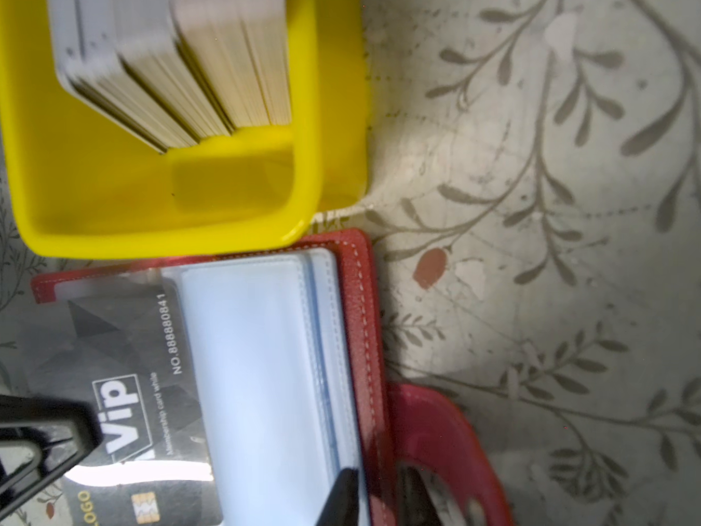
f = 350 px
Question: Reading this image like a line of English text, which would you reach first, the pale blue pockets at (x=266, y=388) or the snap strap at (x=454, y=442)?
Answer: the pale blue pockets

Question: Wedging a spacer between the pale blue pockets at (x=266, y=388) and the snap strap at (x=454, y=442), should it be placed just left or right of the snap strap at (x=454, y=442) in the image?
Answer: left

